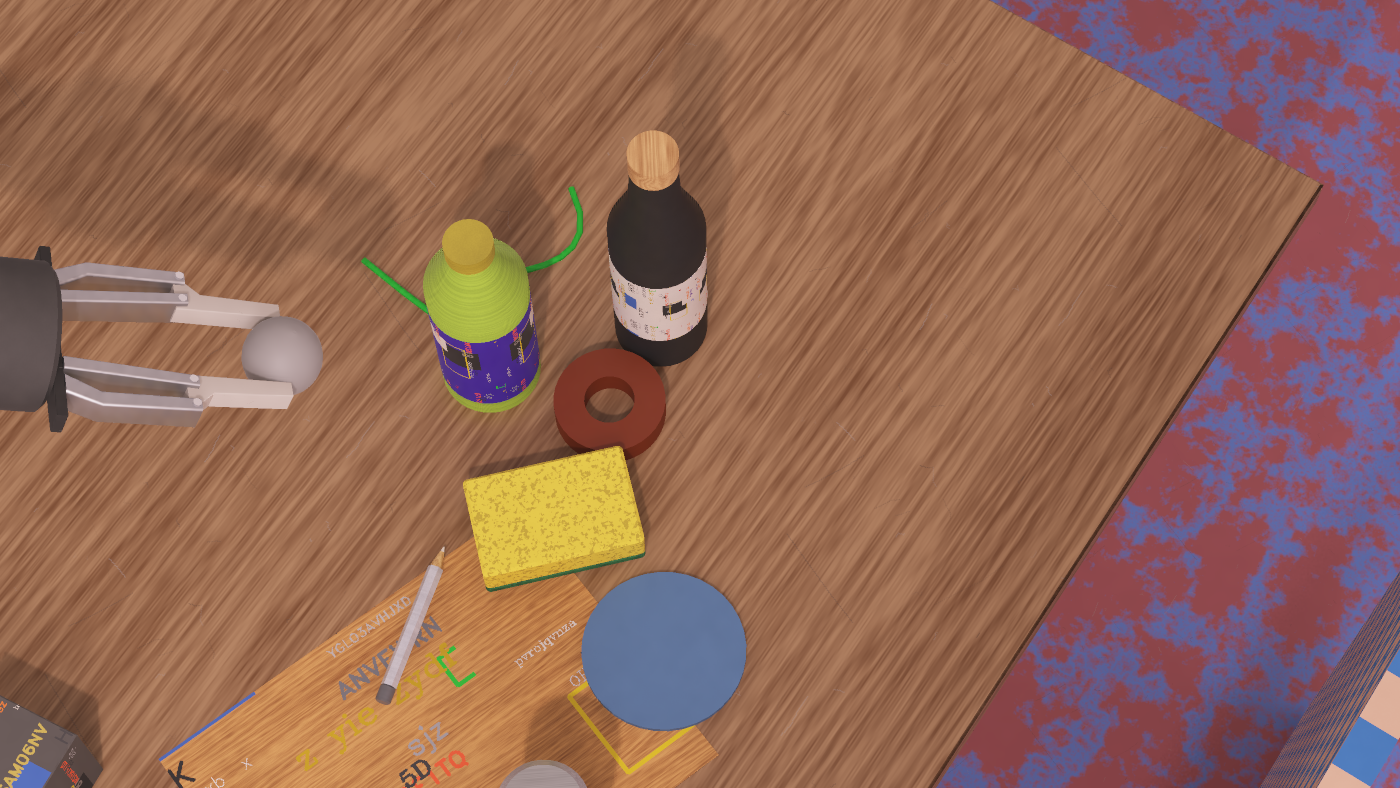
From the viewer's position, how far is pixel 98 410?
137.2cm

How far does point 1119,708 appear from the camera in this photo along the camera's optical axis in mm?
2598

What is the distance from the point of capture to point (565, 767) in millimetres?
1513

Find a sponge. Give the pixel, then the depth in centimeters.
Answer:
[554, 518], 168.1 centimeters

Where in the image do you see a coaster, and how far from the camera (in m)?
(663, 651), 1.674 m

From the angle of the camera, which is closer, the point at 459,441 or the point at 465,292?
the point at 465,292

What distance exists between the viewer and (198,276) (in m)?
1.78

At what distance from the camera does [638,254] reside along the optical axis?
63.81 inches

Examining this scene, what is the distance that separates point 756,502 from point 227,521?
1.092 feet

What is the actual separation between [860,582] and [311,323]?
0.40 meters

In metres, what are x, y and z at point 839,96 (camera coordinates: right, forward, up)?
(0.094, 1.834, 0.200)

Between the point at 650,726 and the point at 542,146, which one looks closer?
the point at 650,726

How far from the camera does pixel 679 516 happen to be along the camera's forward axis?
1.71m

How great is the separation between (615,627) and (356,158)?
1.230 ft

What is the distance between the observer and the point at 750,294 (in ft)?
5.82

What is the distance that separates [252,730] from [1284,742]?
124.6 centimetres

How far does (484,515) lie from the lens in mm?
1682

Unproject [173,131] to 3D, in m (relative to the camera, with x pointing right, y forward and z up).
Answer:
(-0.353, 1.827, 0.176)

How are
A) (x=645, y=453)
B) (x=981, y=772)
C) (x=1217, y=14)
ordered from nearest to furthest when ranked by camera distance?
(x=645, y=453)
(x=981, y=772)
(x=1217, y=14)
